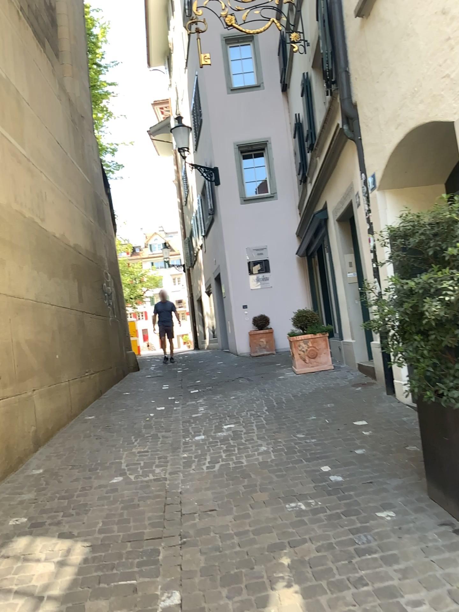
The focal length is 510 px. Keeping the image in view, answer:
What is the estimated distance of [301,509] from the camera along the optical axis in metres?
2.97

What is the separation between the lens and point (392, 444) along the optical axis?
389cm

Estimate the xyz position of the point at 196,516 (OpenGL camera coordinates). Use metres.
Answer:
(-0.21, -1.27, -3.07)

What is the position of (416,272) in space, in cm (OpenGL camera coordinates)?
(96, 16, -265)

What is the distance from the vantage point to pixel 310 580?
225cm

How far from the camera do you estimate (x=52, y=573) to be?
256 cm

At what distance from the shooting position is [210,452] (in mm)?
4312

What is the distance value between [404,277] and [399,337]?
1.06ft

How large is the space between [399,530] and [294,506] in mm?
655

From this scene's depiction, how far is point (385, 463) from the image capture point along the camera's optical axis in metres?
3.51

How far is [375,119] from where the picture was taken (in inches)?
183

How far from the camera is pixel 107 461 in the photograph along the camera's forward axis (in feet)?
14.0

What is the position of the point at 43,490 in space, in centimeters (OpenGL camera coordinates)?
(-136, -135, -373)

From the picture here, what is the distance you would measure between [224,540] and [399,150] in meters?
3.42

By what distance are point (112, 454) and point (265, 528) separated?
6.80 ft

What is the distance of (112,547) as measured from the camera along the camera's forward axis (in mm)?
2775
